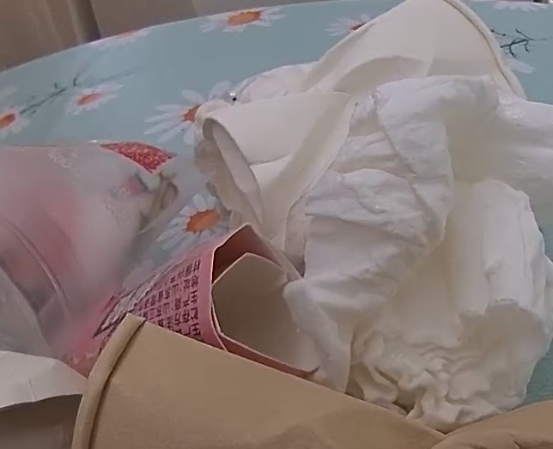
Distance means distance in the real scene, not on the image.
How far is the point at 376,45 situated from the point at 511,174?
57mm

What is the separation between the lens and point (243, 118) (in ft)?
0.470

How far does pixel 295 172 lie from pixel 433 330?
53mm

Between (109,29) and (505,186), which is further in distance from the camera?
(109,29)

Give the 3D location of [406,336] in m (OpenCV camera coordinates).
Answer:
(0.026, 0.022, 0.101)

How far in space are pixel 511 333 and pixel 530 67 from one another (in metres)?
0.218

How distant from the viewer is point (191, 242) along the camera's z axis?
7.38 inches

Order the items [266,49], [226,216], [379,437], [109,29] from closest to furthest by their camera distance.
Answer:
[379,437]
[226,216]
[266,49]
[109,29]

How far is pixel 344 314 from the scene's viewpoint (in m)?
0.099

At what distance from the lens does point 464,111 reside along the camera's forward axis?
4.28 inches

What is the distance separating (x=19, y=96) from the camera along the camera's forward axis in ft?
1.222

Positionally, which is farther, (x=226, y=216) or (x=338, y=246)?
(x=226, y=216)

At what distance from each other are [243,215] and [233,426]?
0.083m

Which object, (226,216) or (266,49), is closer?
(226,216)

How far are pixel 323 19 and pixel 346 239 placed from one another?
293 mm

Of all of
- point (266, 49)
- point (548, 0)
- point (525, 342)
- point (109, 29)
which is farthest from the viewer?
point (109, 29)

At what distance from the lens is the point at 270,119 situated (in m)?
0.141

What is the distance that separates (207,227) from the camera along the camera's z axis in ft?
0.631

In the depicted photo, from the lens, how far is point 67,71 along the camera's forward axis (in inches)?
15.07

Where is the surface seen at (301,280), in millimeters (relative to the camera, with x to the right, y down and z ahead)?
(5, 11, 101)

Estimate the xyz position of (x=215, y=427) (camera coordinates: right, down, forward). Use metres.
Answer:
(-0.010, 0.029, 0.073)

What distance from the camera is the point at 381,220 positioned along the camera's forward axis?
9.6 cm

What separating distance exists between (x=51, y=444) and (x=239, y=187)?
0.082 m
